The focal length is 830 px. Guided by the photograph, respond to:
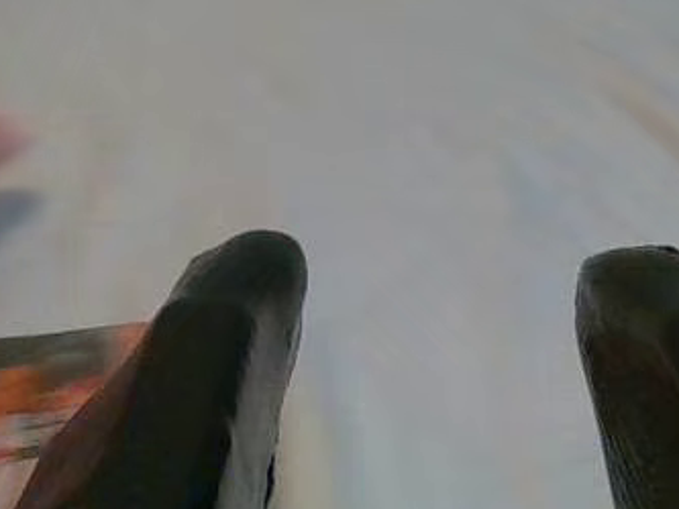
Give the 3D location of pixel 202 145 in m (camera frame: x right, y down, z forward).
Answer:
(-0.077, -0.061, 0.472)

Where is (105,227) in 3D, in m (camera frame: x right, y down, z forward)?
(-0.113, -0.013, 0.406)

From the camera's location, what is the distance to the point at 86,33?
59.9cm

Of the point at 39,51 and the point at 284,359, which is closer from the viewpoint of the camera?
the point at 284,359

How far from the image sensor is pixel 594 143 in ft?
1.572

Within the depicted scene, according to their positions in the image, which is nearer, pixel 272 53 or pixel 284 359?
pixel 284 359

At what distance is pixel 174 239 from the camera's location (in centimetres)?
39.7

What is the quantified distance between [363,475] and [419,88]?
30.7 cm

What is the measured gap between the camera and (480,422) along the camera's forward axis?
30.8cm

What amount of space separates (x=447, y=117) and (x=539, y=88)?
0.249ft

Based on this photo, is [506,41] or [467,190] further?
[506,41]

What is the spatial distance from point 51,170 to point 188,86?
0.120 m

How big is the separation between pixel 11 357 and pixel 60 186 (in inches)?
5.73

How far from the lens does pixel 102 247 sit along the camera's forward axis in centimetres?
39.2

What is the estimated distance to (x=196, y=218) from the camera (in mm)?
412

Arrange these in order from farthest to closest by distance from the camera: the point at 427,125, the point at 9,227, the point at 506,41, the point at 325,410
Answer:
the point at 506,41 > the point at 427,125 > the point at 9,227 > the point at 325,410

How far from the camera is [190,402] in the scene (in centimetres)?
6.6

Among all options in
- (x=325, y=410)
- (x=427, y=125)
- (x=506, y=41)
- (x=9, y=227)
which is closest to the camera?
(x=325, y=410)

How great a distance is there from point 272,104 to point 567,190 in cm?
18.8

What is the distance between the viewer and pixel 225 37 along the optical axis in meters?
0.594

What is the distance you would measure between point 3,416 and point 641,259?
24.8 cm

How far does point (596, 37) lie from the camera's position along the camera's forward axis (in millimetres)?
604

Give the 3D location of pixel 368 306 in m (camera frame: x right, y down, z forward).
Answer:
(0.012, 0.022, 0.359)
